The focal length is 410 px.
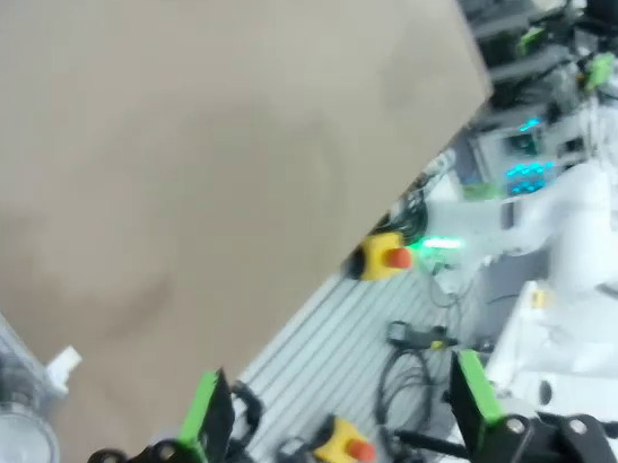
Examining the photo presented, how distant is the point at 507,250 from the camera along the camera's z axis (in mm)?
744

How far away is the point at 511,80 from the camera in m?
2.350

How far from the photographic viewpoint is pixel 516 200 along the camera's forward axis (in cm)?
73.2

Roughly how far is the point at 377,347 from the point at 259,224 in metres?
0.448

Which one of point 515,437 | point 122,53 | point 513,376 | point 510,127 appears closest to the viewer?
point 515,437

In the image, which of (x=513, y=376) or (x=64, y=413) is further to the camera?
(x=513, y=376)

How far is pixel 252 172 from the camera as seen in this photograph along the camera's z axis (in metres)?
0.444

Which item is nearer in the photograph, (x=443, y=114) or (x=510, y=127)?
(x=443, y=114)

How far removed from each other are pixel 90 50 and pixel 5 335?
0.873 feet

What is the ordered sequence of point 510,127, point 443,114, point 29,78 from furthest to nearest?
point 510,127 → point 443,114 → point 29,78

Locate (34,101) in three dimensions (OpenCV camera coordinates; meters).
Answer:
(-0.245, -0.119, 0.294)

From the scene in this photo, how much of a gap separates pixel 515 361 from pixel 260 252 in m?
0.856

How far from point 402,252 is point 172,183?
1.396 feet

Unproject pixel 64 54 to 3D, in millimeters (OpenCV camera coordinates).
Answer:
(-228, -167, 309)

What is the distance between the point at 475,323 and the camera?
3.392ft

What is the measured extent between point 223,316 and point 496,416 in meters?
0.358

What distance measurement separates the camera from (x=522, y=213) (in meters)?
0.692

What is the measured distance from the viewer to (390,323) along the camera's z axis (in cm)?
80.1

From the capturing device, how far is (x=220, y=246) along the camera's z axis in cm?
41.7

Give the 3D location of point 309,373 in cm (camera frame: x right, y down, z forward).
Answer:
(-0.1, 24.0, 66.5)

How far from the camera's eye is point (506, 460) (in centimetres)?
7.4

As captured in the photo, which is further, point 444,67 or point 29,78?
point 444,67

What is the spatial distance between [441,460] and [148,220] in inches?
31.19
